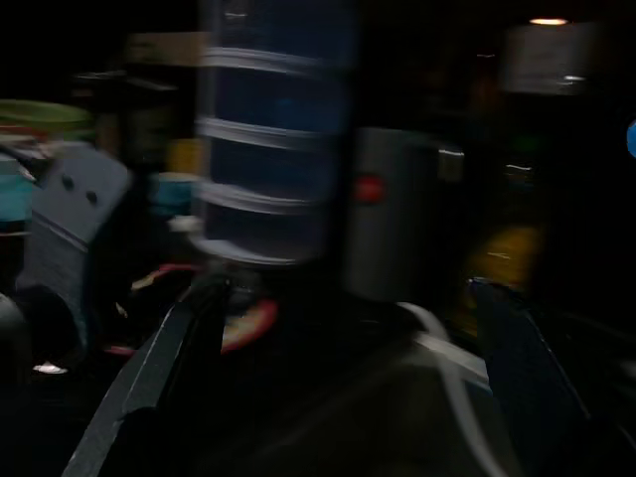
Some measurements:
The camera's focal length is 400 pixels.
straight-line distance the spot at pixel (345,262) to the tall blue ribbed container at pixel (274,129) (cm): 22
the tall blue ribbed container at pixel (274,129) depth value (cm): 57
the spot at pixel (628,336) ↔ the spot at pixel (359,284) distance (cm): 32
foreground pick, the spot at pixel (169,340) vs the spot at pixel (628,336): spot at pixel (169,340)
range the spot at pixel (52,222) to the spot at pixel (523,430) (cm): 28
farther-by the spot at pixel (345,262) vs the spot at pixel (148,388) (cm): 53
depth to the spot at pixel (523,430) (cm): 8
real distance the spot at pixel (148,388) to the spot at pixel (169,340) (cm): 1
